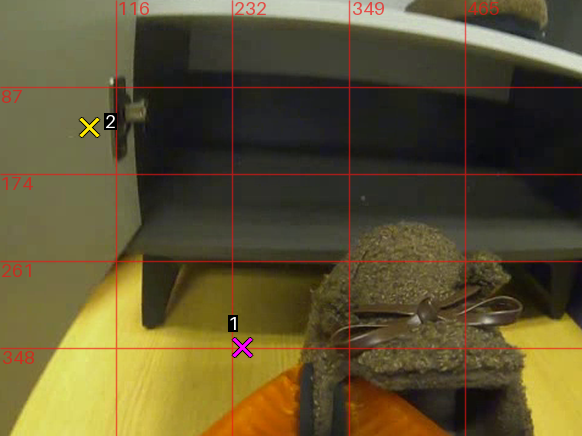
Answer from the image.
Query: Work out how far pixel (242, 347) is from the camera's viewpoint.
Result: About 35.6 centimetres
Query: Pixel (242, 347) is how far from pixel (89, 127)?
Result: About 26.2 centimetres
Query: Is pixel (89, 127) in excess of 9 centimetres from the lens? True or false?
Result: True
